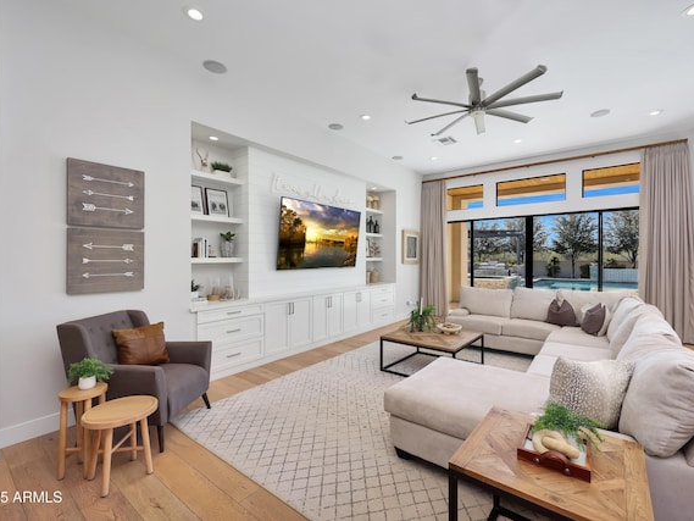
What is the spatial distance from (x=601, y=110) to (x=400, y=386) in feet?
14.9

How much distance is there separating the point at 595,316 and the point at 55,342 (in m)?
5.39

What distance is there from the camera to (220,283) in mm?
4289

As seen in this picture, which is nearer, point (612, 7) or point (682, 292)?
point (612, 7)

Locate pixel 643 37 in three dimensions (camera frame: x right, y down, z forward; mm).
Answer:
(2596, -1951, 2742)

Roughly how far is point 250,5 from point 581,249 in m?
6.19

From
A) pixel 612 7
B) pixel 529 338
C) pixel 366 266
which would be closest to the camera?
pixel 612 7

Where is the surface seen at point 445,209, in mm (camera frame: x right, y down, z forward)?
(2194, -1127, 7153)

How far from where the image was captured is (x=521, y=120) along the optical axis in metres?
3.36

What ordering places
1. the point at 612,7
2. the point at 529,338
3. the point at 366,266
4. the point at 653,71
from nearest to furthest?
the point at 612,7, the point at 653,71, the point at 529,338, the point at 366,266

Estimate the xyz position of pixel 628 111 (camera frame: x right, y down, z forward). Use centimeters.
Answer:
(374, -197, 416)

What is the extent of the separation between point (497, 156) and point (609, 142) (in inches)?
68.9

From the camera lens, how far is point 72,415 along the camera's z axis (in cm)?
272

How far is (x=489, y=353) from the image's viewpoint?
453 cm

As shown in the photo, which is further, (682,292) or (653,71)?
(682,292)

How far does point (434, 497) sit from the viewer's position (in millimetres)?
1828

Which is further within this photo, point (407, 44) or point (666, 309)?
point (666, 309)

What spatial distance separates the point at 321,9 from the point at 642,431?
3.29 meters

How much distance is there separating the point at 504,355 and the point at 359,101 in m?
3.85

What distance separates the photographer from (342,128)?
196 inches

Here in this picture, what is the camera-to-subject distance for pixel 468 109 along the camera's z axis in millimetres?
3223

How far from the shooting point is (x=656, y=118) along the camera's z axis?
14.3 ft

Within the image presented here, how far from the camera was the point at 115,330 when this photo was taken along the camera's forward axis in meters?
2.70
